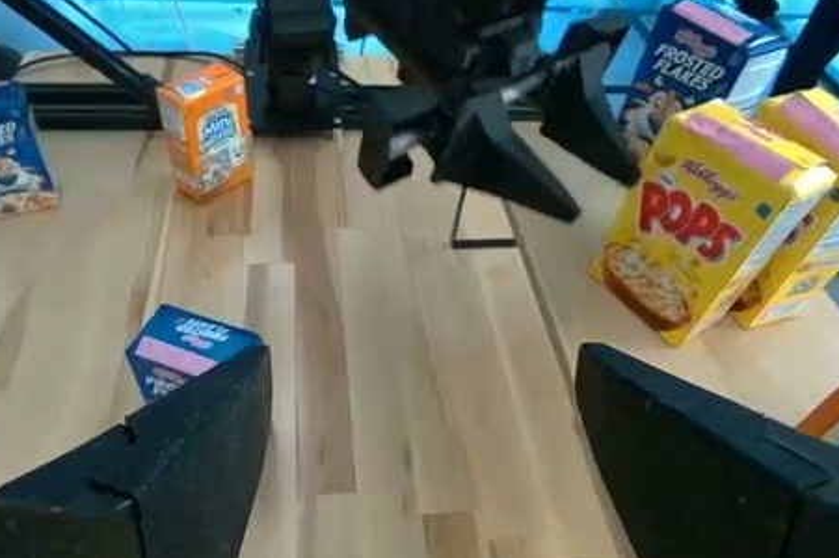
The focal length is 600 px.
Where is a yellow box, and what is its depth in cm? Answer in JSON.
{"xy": [732, 183], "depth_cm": 29.7}
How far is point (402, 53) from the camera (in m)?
0.350
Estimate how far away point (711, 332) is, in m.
0.371
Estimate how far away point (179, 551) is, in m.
0.069
